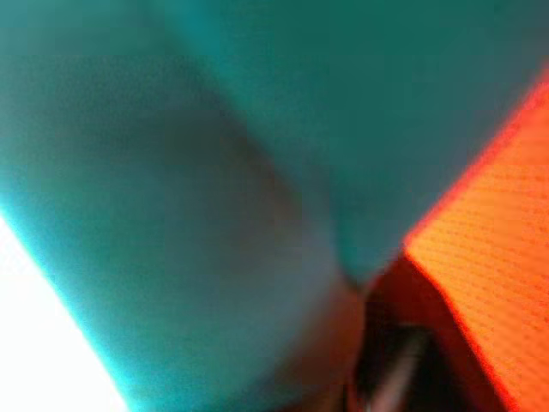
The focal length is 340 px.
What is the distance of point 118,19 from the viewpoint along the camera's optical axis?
0.059 metres

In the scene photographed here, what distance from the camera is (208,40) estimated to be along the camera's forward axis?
0.181 ft

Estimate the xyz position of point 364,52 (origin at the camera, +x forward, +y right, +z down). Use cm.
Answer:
(5.4, 1.5, -2.5)

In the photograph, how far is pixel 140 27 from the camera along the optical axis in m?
0.055

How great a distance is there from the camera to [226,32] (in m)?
0.054

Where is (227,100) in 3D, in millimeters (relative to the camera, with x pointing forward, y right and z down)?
(57, -7, -18)

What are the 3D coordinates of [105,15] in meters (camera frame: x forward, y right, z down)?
(0.059, -0.029, -0.034)

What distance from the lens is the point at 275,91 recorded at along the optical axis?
5.7cm

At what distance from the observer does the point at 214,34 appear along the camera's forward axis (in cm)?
5.5

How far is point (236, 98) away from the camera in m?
0.057

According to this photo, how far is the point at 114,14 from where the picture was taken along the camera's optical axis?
61 millimetres

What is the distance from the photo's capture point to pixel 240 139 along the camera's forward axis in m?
0.058
